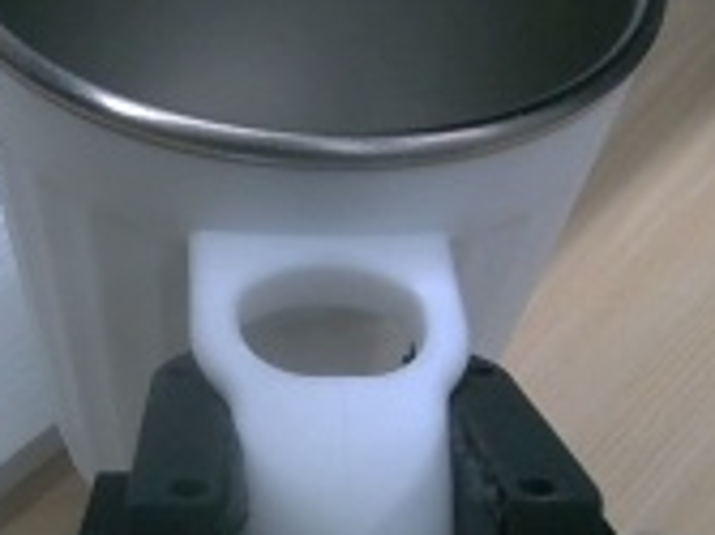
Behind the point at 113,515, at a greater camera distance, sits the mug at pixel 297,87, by 4 inches.
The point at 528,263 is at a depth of 5 inches.
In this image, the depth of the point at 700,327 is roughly 10 inches.
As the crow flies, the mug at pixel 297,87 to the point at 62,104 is 4 inches.
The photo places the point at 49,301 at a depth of 5 inches.
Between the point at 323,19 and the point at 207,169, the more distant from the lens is the point at 323,19.
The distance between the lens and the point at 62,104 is 4 inches.
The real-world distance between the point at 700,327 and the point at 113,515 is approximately 9 inches.
